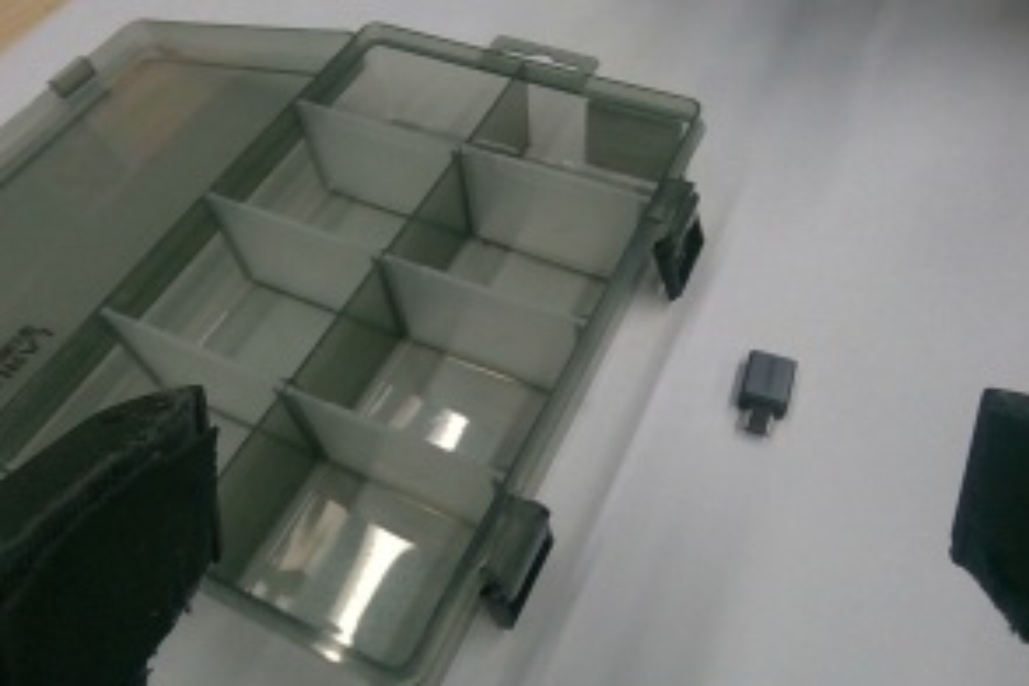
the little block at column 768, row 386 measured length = 1.0 inches
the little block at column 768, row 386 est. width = 0.6 inches
